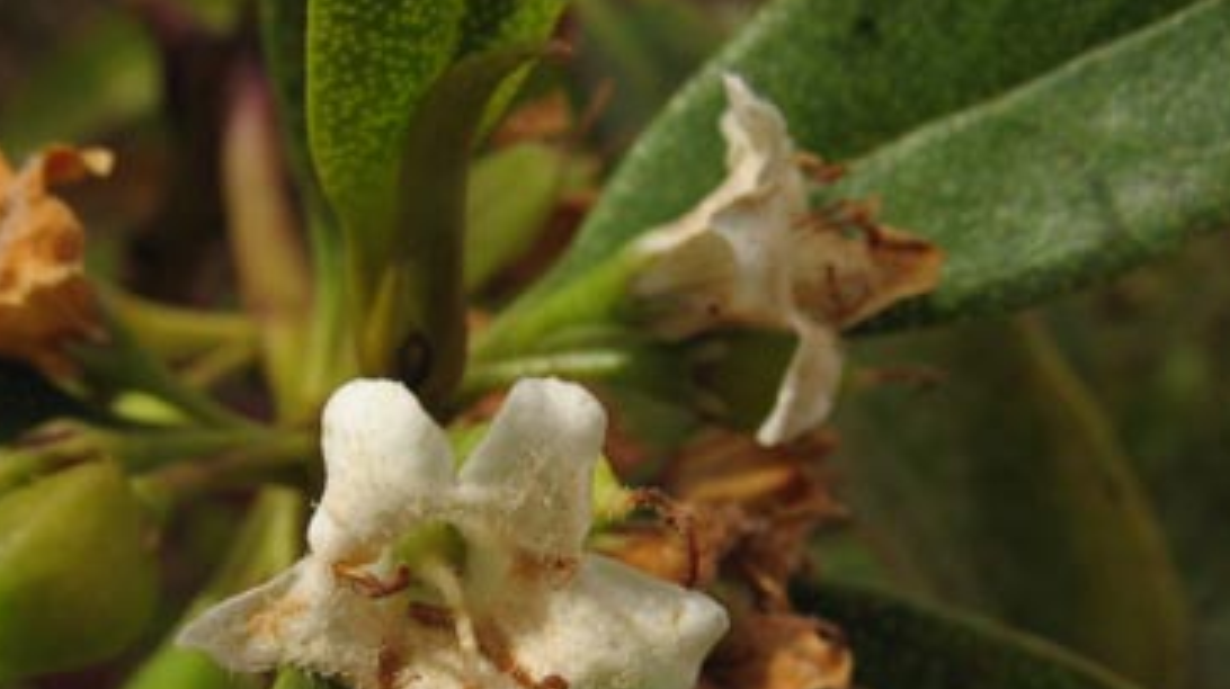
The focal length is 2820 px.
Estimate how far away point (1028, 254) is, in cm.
8.0
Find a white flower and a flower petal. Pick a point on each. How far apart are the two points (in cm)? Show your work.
White flower: pixel (464, 585), depth ≈ 7.3 cm
Flower petal: pixel (620, 640), depth ≈ 7.0 cm
Offset in the image plane ≈ 0.4 cm
Depth offset = 7.3 − 7.0 = 0.3 cm
Distance = √(offset in the image plane² + depth offset²) = √(0.4² + 0.3²) = 0.5 cm
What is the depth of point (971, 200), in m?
0.082
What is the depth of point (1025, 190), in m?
0.081
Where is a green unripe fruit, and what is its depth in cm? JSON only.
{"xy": [45, 579], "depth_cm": 7.3}
